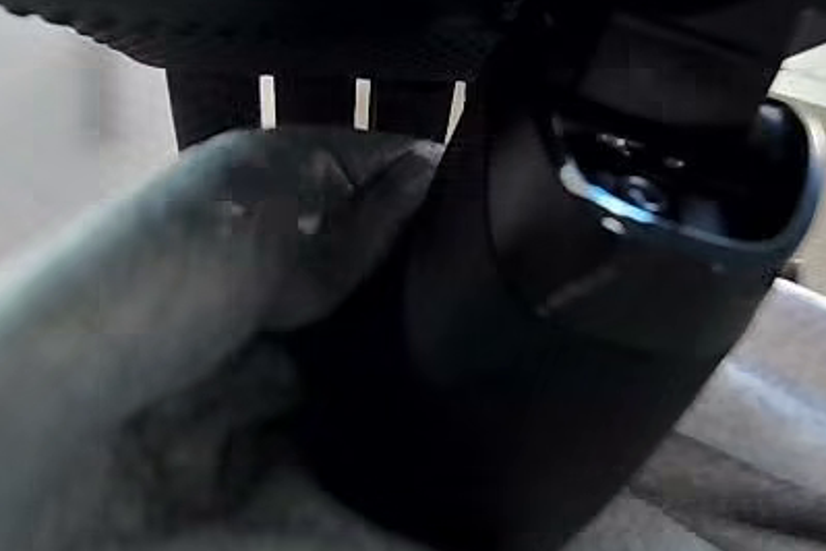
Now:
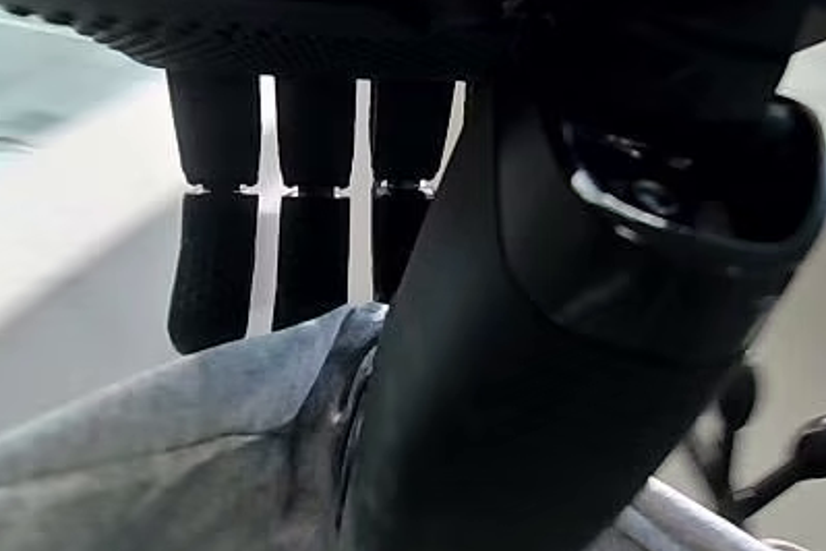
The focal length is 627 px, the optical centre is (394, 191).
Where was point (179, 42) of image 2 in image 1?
on the gripper
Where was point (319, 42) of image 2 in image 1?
on the gripper
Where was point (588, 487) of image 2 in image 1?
on the gripper
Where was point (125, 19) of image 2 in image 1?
on the gripper
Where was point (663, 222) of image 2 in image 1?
on the gripper
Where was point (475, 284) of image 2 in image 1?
on the gripper
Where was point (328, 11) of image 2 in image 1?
on the gripper
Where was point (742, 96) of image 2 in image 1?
on the gripper
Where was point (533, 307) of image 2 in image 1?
on the gripper
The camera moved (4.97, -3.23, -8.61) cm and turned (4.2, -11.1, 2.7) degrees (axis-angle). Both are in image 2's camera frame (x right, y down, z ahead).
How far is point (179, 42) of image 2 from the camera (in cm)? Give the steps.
Match in image 1: it moves with the camera, so can't triangulate
Estimated depth ~ 7.8 cm
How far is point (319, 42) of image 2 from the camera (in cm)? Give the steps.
Match in image 1: it moves with the camera, so can't triangulate
Estimated depth ~ 7.5 cm
